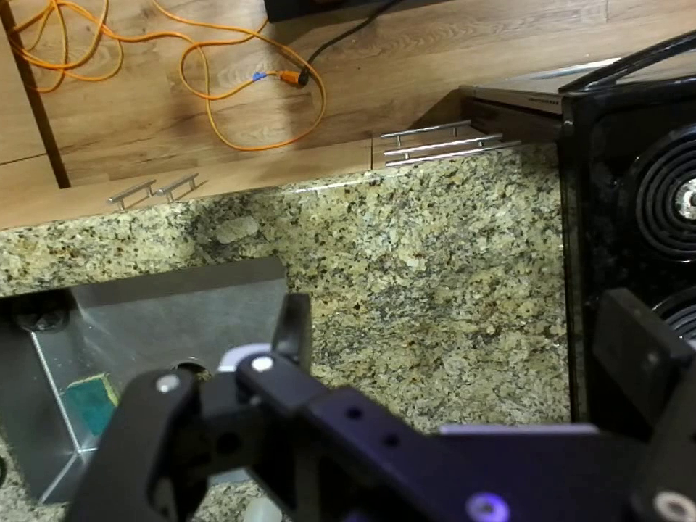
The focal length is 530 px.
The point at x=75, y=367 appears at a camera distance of 1045 mm.
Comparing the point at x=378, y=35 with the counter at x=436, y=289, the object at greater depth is the point at x=378, y=35.
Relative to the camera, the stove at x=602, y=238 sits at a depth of 683 mm.
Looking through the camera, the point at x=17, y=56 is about 1609 mm away.
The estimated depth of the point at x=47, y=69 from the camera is 1624 mm.
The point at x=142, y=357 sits 1032 mm from the camera.
